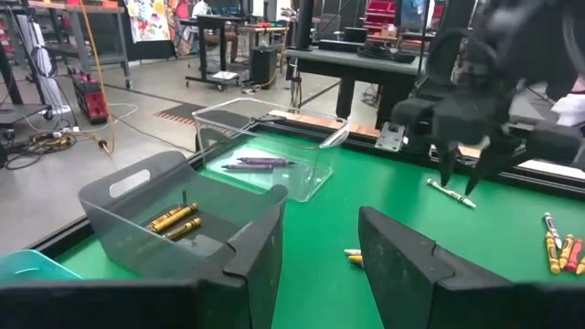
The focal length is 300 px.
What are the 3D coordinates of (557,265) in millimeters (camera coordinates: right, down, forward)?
(331, 124, 370)

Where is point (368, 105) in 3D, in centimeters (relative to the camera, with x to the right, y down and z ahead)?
(94.3, -78.9, 378.7)

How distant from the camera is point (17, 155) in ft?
7.383

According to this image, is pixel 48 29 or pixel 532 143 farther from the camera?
pixel 48 29

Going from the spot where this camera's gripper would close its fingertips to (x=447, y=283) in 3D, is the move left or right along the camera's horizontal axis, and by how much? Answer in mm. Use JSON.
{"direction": "right", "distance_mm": 19}

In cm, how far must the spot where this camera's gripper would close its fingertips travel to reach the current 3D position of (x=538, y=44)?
25.2

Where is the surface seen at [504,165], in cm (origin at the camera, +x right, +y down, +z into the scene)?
(23.6, -0.1, 33.1)

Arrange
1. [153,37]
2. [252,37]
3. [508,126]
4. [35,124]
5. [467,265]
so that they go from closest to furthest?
[467,265]
[508,126]
[35,124]
[252,37]
[153,37]

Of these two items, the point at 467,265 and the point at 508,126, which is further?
the point at 508,126

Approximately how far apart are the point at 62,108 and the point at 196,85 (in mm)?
1823

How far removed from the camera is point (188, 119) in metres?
3.182

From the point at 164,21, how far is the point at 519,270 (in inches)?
241.02

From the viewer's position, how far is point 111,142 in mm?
2563

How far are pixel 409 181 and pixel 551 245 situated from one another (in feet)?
0.717

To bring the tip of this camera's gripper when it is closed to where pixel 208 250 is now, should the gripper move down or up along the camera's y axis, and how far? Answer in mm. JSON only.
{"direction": "down", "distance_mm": 82}

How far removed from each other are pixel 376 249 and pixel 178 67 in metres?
5.907

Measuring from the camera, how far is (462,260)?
6.7 centimetres

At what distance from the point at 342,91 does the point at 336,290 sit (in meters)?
2.603

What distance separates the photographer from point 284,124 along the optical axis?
753 millimetres

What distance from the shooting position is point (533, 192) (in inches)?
21.29

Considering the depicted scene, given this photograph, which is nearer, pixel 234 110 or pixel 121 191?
pixel 121 191

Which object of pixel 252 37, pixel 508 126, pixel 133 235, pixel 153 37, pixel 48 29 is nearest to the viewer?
pixel 133 235

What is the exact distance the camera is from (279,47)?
4580mm

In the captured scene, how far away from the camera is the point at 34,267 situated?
9.89 inches

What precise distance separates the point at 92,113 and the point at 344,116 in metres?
2.423

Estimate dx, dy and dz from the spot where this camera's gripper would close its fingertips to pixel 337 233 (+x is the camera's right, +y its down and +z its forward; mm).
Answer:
(48, 71, 294)

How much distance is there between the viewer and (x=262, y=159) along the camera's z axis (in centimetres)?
56.3
